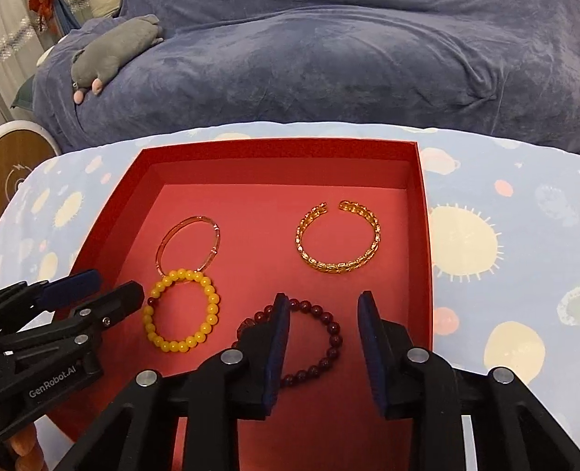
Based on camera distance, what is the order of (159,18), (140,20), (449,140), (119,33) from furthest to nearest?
(159,18) → (140,20) → (119,33) → (449,140)

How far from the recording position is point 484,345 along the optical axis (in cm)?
13.7

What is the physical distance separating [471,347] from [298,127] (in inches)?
10.15

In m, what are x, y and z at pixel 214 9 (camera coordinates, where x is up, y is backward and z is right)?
(0.916, -0.880, -0.341)

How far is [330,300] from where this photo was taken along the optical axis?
17.7cm

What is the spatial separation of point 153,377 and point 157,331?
0.446ft

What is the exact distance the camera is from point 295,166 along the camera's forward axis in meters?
0.22

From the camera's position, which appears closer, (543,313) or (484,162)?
(543,313)

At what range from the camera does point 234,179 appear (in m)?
0.25

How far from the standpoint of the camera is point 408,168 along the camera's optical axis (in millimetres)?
195

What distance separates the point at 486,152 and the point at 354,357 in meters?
0.23

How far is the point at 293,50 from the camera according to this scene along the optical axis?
592 mm

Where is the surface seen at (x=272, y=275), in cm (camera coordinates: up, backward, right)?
(-2.8, -19.6, -1.2)

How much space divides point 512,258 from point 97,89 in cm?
116.0

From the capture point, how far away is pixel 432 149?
0.24m

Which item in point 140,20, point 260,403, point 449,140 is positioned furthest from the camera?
point 140,20

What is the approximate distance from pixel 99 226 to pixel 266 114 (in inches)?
23.45

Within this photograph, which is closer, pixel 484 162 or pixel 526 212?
pixel 526 212

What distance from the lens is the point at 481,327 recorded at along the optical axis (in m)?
0.14

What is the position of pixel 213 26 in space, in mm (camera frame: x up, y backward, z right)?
(825, -893, -331)

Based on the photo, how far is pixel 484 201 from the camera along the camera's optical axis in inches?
7.63

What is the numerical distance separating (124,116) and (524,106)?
1.16m

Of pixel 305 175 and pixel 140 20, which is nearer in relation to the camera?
pixel 305 175
